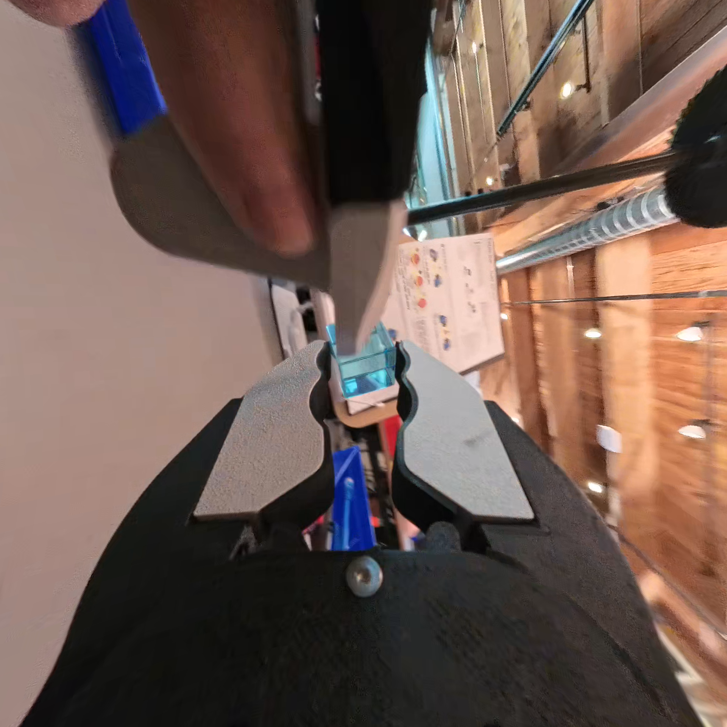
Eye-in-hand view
The camera is separated from the surface at (x=633, y=261) by 2.92 m.
Seen from the camera, the surface at (x=388, y=493) lies further off than the surface at (x=156, y=316) by about 1.82 m.
Of the surface at (x=712, y=570) and the surface at (x=379, y=252), the one sitting further away is the surface at (x=712, y=570).
